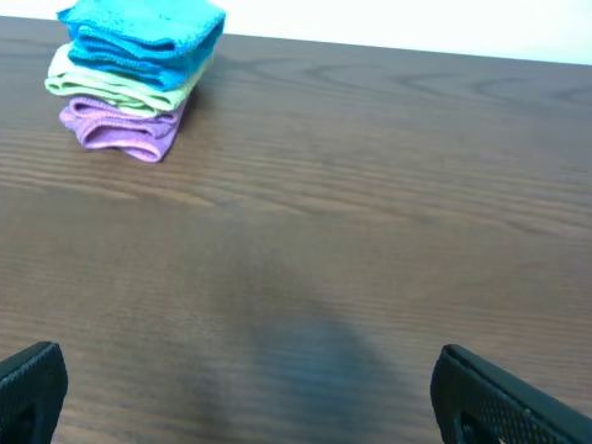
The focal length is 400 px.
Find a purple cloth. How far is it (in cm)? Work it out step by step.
Pixel: (107, 128)
Edge pixels: (66, 127), (175, 131)
Apparent span = sqrt((175 - 66)^2 + (131 - 127)^2) = 109 px
Physical span ≈ 9.5 cm
Distance = focal length * physical span / apparent span = 400 * 9.5 / 109 = 34.9 cm
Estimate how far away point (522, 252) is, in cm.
30.4
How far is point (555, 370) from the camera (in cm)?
23.9
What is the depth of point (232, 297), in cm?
26.1
